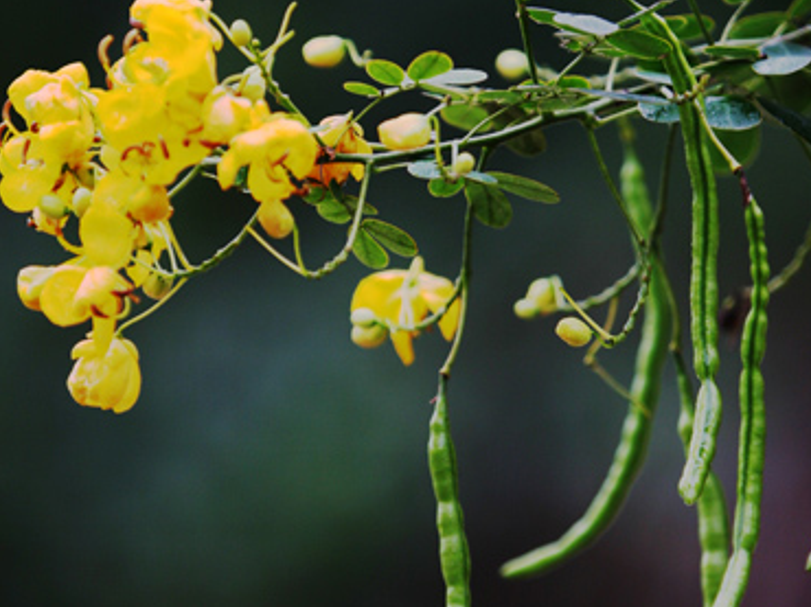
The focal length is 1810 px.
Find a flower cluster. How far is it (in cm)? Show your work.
Pixel: (139, 174)
Opposite edges: (69, 384), (209, 3)
Size in the image = √((209 − 69)² + (384 − 3)²) = 406 px
Actual size ≈ 7.6 cm
Depth = focal length × actual size / size in the image = 1810 × 7.6 / 406 = 33.9 cm
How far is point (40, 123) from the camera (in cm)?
34.5
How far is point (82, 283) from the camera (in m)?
0.346
